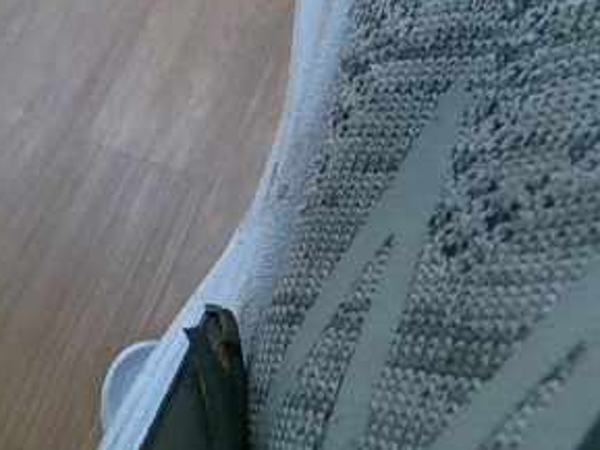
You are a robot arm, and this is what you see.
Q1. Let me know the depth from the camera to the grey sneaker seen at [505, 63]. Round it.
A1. approximately 8 cm

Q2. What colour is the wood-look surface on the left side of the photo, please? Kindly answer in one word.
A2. Brown

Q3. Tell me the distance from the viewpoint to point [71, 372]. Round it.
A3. approximately 53 cm

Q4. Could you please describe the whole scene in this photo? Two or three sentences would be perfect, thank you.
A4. A grey knitted surface with smooth, streak-like strips and a pale edge, which looks like part of a sneaker, fills the right side of the photo. A brown wood-look surface is on the left, with part of a pale rounded object at the lower left. A dark, worn-looking piece sticks up near the bottom.

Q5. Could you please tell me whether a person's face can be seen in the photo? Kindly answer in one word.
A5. No

